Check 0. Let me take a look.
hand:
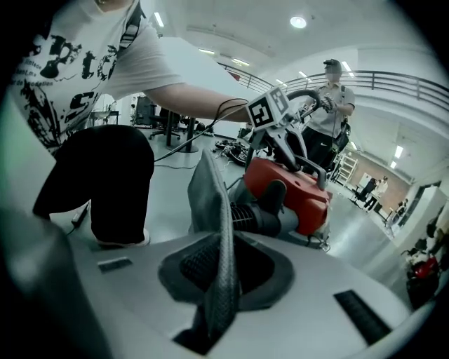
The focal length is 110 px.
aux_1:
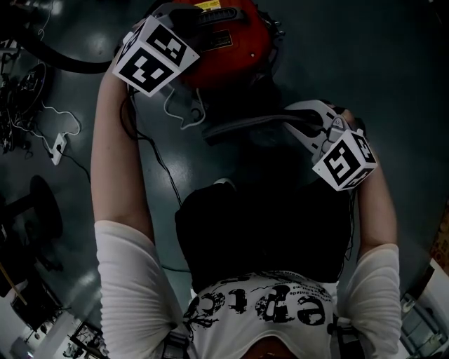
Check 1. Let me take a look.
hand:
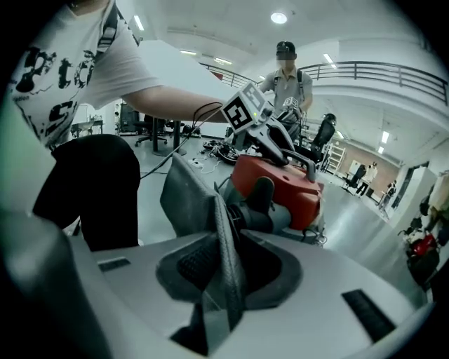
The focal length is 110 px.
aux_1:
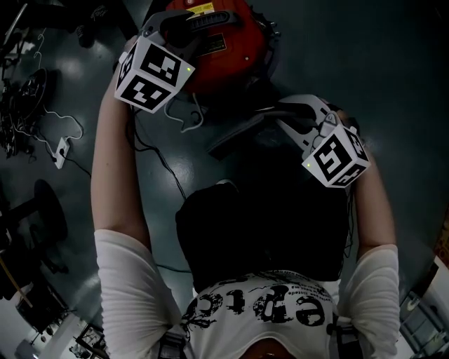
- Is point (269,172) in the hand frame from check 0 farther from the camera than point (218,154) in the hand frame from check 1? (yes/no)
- No
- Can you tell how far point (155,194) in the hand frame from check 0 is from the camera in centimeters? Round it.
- About 66 centimeters
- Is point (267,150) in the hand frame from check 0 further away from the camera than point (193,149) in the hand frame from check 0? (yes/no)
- Yes
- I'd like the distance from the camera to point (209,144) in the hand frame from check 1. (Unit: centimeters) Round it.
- About 215 centimeters
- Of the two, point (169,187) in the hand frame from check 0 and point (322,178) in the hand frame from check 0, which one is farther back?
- Point (169,187) in the hand frame from check 0
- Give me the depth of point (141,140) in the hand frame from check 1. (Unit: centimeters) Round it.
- About 166 centimeters
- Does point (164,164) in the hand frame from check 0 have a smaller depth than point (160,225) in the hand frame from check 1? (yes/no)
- No
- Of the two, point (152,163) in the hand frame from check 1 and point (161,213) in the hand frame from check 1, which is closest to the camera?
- Point (161,213) in the hand frame from check 1
